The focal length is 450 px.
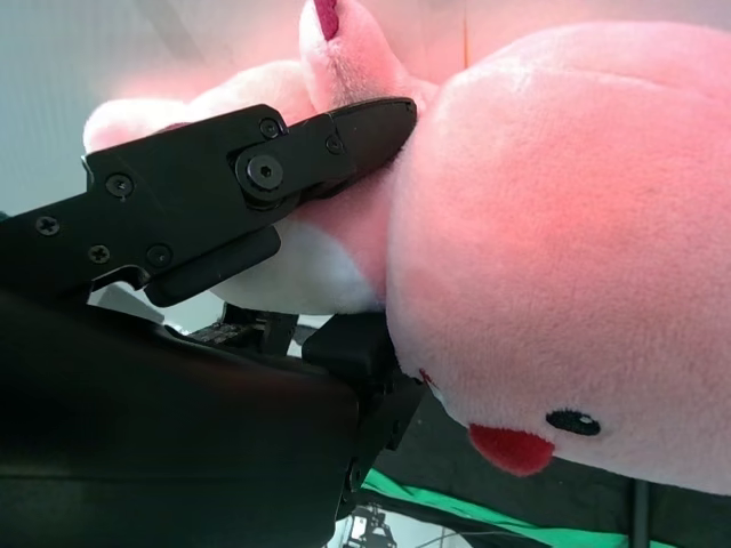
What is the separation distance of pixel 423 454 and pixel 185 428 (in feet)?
2.48

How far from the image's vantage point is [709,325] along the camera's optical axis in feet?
0.20

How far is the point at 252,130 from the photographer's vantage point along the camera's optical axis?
80 mm

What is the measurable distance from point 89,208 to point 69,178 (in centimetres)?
22.6

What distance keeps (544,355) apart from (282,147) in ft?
0.19

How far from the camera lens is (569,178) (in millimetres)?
71

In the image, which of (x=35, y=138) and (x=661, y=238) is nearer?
(x=661, y=238)

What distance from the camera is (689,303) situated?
2.47 inches

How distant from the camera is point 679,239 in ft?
0.21

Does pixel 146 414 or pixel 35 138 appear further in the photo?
pixel 35 138

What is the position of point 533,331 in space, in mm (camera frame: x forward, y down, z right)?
(74, 9, 27)

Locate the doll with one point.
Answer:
(571,228)

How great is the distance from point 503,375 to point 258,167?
0.06m

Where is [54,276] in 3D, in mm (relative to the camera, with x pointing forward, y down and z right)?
(62, 0, -44)

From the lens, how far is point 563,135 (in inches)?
2.89

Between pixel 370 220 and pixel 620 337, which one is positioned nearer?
pixel 620 337

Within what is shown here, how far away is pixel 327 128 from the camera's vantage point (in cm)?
8.7

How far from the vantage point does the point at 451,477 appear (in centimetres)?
73.7
